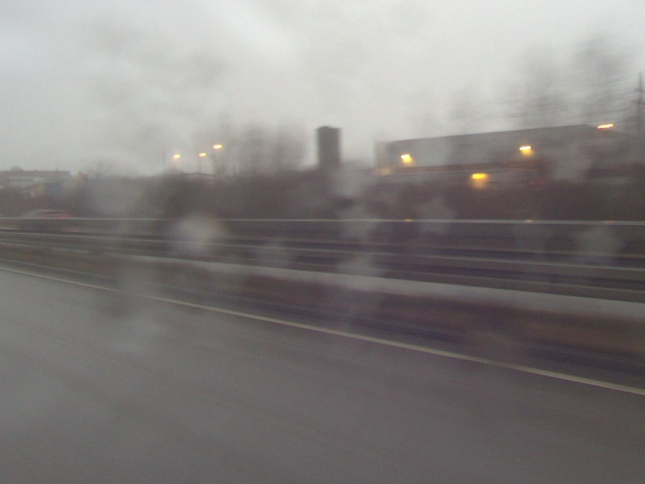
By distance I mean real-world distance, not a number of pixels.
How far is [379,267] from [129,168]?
4546 centimetres

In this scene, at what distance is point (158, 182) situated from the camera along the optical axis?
51407mm

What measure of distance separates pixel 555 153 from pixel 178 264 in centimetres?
1763

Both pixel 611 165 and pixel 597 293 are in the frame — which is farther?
pixel 611 165

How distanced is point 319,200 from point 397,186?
18.5 feet

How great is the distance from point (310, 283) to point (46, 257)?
10.4m

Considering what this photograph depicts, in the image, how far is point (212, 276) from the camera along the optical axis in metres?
12.1

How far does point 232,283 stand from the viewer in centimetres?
1098

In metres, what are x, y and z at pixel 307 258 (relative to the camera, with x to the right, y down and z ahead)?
(-0.19, 0.23, 8.81)

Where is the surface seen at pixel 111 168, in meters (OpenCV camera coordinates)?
(-19.60, -6.84, 58.15)

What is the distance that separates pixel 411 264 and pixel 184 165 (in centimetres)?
3586

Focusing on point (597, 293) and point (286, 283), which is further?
point (286, 283)

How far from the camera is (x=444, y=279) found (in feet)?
22.6

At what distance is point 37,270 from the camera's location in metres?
15.8

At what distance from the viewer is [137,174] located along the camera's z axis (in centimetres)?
4957

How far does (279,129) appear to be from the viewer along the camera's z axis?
34212mm

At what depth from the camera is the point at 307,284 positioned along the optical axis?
10662 mm

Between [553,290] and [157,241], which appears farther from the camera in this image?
[157,241]

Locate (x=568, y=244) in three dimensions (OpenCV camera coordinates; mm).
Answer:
(2678, 36, 6209)

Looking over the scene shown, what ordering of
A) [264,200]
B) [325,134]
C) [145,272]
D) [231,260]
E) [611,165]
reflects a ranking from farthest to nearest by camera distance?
1. [325,134]
2. [264,200]
3. [611,165]
4. [145,272]
5. [231,260]

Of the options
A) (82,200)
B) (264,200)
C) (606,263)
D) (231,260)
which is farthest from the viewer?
(82,200)

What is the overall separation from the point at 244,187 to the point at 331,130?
36426mm

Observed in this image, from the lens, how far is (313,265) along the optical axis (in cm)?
861
